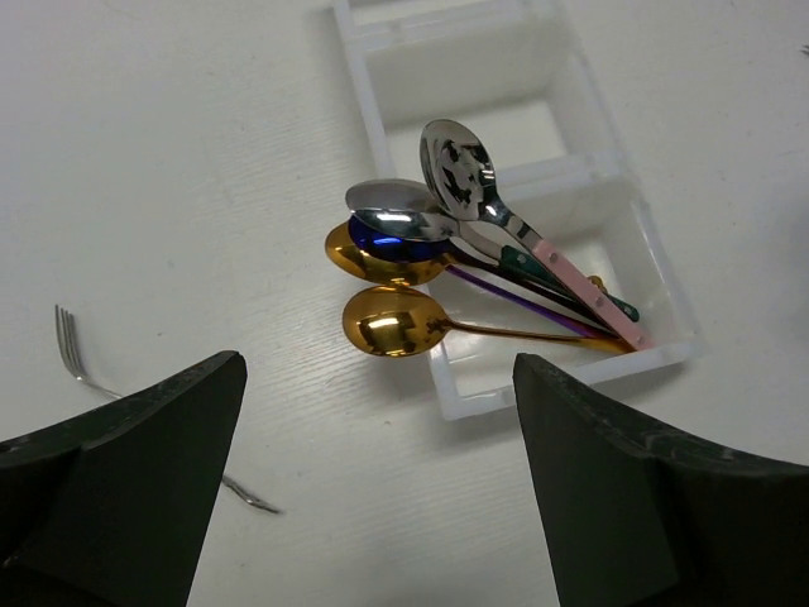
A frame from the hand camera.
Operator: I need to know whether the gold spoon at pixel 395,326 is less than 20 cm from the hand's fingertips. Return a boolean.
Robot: True
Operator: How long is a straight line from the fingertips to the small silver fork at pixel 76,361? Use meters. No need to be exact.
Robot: The gap is 0.28 m.
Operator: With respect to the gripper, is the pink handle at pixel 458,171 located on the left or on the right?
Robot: I'd say right.
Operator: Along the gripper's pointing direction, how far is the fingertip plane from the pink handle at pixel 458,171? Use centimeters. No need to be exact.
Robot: Roughly 13 cm ahead of the tips.
